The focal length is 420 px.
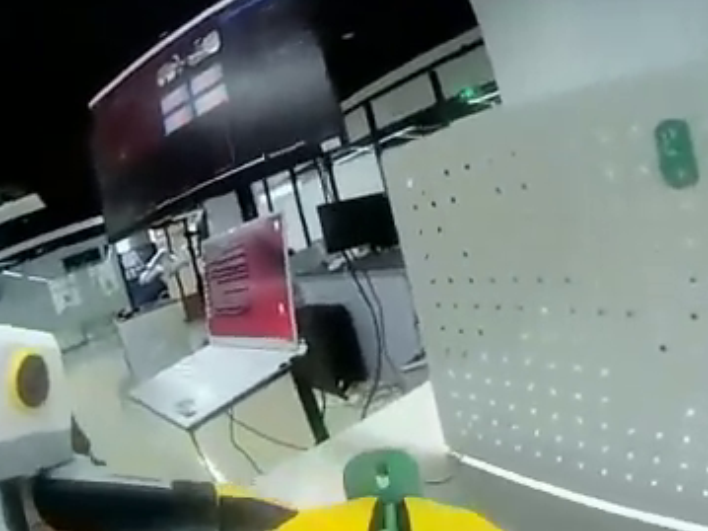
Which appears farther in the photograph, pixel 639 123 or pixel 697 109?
pixel 639 123

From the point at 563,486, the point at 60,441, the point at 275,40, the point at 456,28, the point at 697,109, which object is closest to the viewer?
the point at 60,441

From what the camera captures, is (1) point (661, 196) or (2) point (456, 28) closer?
(1) point (661, 196)

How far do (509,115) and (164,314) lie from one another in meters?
4.392

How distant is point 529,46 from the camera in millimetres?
2444

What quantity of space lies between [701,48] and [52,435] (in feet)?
9.563

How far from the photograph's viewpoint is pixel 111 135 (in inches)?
30.59

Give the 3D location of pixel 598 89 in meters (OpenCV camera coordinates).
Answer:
(0.165, -0.126, 0.234)

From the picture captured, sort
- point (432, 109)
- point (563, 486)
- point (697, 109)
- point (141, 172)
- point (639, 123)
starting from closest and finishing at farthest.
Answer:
point (697, 109)
point (639, 123)
point (563, 486)
point (141, 172)
point (432, 109)

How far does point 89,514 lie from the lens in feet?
0.466

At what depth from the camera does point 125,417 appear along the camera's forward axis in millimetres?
3047

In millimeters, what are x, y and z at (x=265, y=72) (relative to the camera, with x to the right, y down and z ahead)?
(-146, -315, 616)

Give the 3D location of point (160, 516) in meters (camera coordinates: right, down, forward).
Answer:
(-0.096, 0.117, 0.158)

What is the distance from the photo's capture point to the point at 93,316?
5.031 meters

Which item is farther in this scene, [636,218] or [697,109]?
[636,218]

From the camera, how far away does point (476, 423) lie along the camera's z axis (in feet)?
1.391

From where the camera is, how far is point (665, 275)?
0.228 meters

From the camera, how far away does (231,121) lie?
65.5 centimetres

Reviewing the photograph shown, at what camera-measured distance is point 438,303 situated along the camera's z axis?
0.428 metres

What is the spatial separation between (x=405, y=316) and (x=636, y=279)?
227.3 cm

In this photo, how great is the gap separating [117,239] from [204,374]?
0.378 metres

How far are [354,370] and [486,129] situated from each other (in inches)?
95.67

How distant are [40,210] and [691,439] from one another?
6610mm
